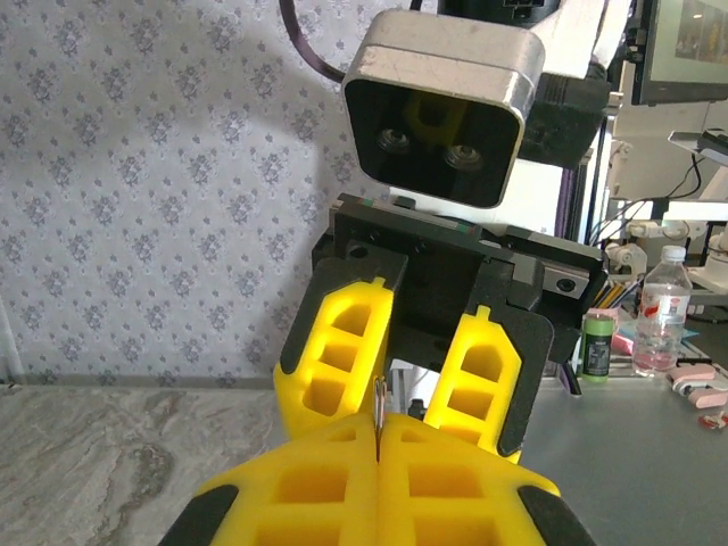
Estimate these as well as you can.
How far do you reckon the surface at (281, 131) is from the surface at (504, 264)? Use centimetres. 61.9
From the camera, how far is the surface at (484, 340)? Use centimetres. 12.6
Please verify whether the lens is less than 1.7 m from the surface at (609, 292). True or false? True
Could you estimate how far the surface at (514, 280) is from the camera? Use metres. 0.136
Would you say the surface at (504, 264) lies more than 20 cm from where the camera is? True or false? False
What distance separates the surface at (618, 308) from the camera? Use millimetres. 772
